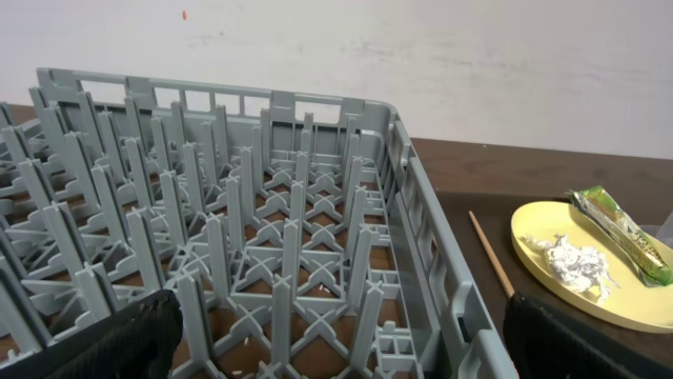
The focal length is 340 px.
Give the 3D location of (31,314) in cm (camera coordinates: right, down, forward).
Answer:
(-19.0, 7.7, 20.9)

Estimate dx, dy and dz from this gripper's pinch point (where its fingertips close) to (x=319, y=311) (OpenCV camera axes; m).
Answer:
(-0.016, 0.066, 0.187)

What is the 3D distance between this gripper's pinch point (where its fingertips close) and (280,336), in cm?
13.8

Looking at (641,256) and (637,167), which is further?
(637,167)

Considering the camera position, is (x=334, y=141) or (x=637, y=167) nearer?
(x=334, y=141)

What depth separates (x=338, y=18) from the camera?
1.718ft

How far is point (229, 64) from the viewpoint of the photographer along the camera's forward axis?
55.0 centimetres

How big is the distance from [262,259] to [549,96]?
22.54 inches

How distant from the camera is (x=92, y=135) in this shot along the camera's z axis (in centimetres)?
41.9

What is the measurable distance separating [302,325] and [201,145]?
0.307 m

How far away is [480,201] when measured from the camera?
0.455 metres

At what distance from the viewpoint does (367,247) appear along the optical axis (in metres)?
0.247

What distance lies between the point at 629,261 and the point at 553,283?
0.454ft

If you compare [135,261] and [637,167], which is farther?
[637,167]

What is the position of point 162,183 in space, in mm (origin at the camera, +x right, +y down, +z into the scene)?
(-143, -5, 276)

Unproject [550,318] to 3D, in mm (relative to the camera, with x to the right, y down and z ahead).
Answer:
(48, 29, 76)

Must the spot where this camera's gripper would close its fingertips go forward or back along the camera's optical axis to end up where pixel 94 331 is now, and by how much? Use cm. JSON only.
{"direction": "back", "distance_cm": 2.5}

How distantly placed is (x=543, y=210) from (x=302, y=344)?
1.140 feet

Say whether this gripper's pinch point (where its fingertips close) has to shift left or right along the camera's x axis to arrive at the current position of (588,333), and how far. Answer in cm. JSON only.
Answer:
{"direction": "right", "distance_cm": 5.2}

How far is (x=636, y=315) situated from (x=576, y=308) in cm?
5.7

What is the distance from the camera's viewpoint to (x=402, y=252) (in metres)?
0.311

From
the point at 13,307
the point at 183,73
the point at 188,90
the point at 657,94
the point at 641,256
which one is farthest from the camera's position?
the point at 657,94

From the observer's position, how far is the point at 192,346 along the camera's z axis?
0.714 ft

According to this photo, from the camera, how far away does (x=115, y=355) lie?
0.238ft

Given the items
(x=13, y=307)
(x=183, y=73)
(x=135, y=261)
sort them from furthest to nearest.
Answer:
(x=183, y=73)
(x=135, y=261)
(x=13, y=307)

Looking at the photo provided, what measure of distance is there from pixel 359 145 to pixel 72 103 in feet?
1.276

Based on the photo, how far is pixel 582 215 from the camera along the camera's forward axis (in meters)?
0.422
